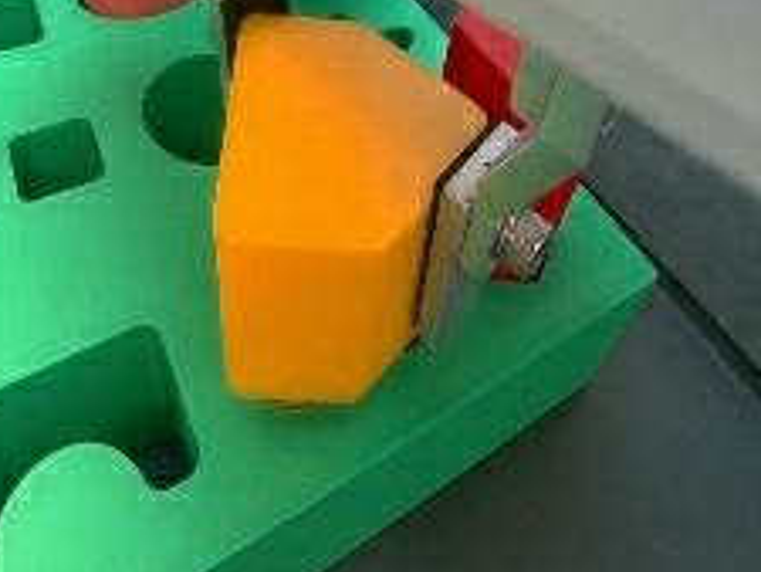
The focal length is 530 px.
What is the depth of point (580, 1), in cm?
6.5
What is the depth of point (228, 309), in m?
0.114
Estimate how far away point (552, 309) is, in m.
0.163
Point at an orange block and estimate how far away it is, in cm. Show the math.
Position in the image: (339, 140)
Opposite edges: (218, 196), (425, 228)
Span in pixels = √((425 − 218)² + (228 − 196)²) = 209 px
Physical span ≈ 4.4 cm
Distance from the camera = focal length × physical span ÷ span in pixels = 530 × 4.4 ÷ 209 = 11.2 cm
